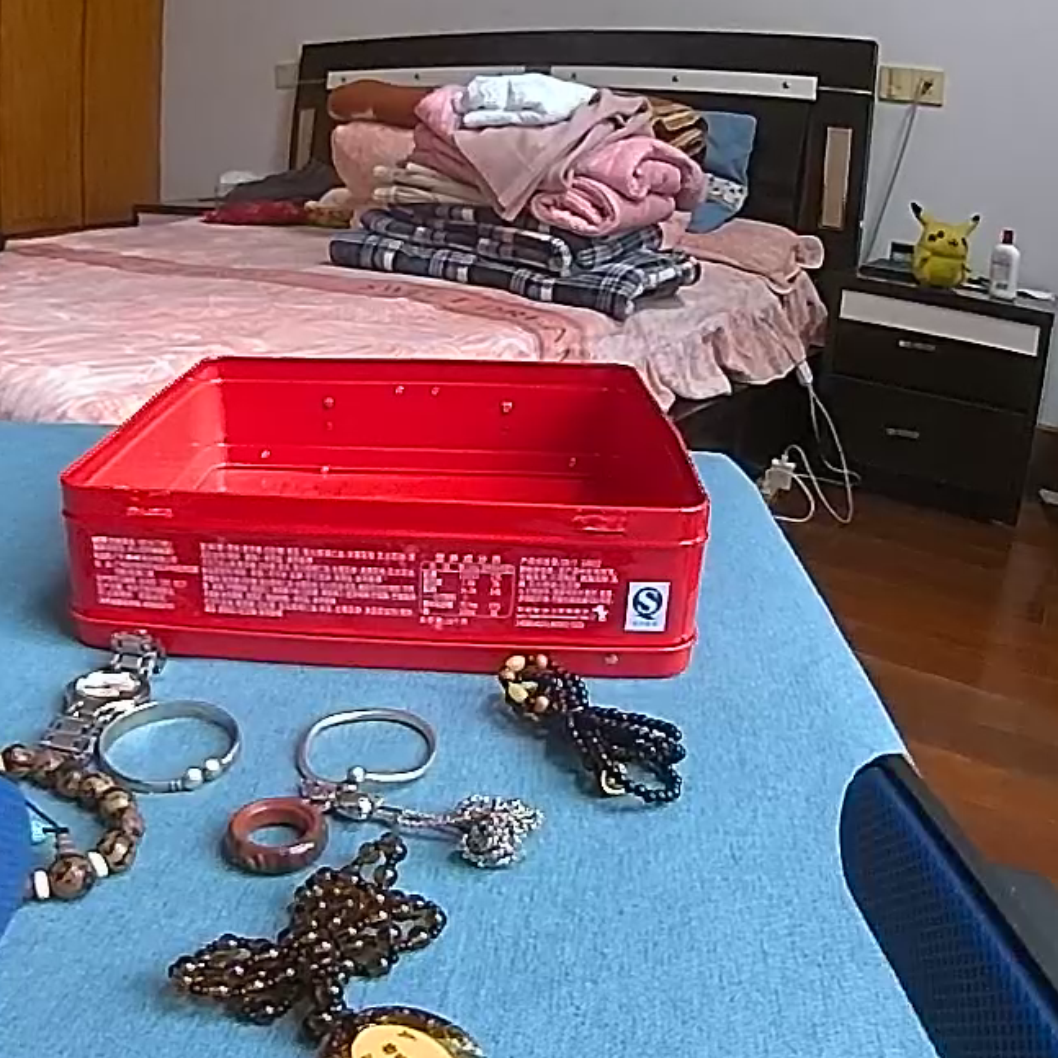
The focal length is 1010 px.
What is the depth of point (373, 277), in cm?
166.3
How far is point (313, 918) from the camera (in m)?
0.232
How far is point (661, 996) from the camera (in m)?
0.217
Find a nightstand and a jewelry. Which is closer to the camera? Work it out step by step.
Nightstand: at (931, 380), depth ≈ 192.1 cm
Jewelry: at (632, 756), depth ≈ 30.4 cm
Compare the depths: 30.4 < 192.1
Closer: jewelry
